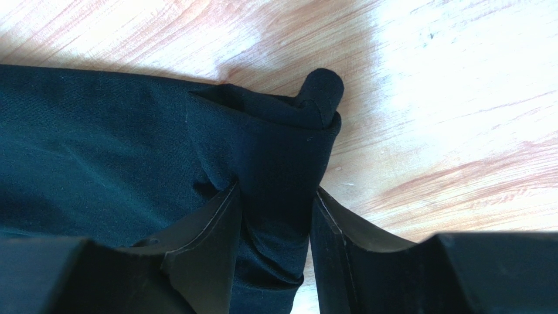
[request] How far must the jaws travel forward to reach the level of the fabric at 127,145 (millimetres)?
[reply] Roughly 19mm
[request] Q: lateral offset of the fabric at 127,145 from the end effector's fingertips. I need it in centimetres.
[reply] Left: 8.0cm
